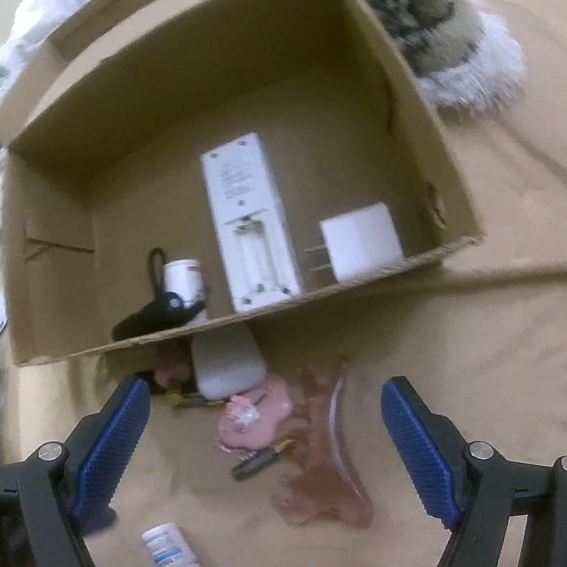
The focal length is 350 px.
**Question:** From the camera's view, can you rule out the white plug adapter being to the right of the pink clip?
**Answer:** No.

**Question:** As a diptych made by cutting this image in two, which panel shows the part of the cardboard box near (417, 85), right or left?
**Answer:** Right.

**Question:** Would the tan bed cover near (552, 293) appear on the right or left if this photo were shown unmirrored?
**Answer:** Right.

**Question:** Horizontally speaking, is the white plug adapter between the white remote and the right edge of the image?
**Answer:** Yes.

